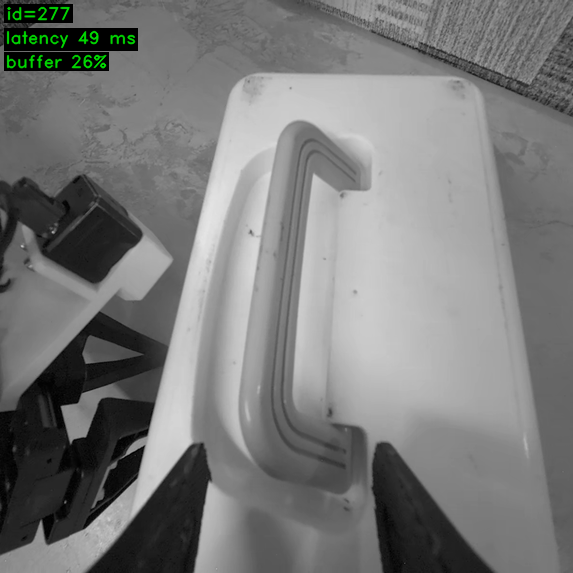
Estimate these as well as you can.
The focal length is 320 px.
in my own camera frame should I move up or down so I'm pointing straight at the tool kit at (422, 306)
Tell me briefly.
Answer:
I'd say up.
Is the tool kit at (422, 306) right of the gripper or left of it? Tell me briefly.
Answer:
Right, that's it.
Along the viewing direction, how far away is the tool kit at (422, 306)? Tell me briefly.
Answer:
Close to 12.6 cm.
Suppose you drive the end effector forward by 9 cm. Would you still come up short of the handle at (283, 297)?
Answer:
no
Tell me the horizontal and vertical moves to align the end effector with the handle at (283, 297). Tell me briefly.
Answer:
Correction is 0.1 cm left and 3.2 cm up.
